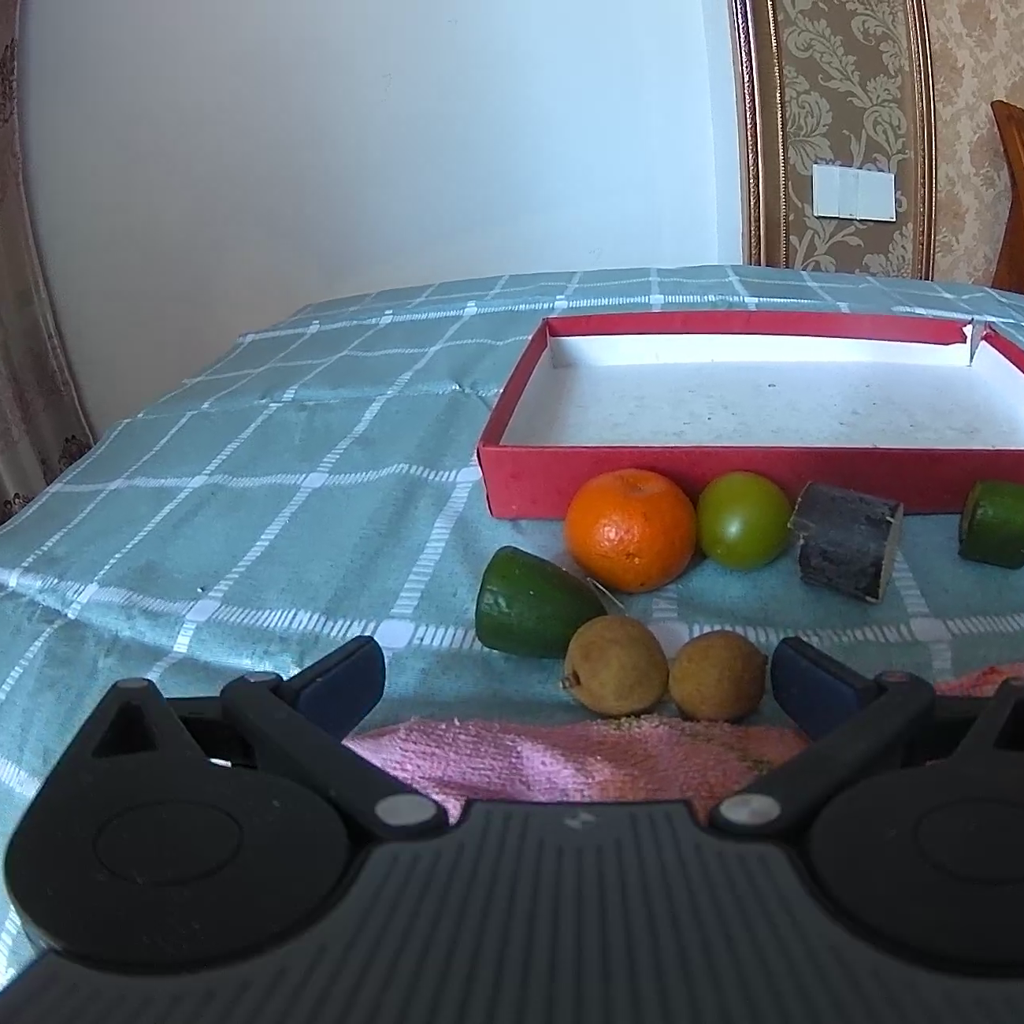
What's the actual width across the green fruit near [745, 521] (inches)? 1.2
The green fruit near [745, 521] — depth (inches)? 7.4
